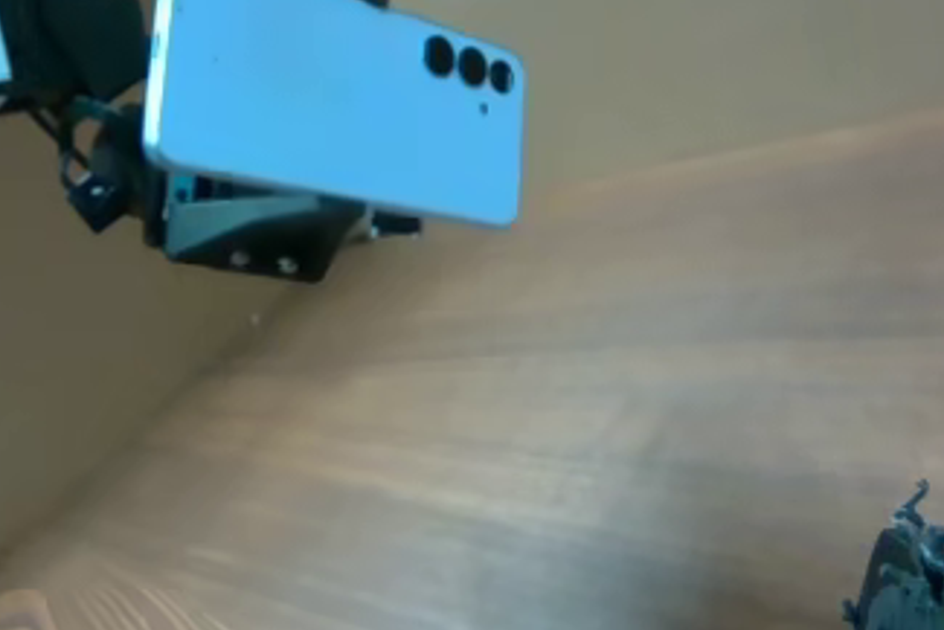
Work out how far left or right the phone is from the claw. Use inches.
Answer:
Left: 1.2 inches.
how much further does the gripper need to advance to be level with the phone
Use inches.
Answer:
8.8 inches.
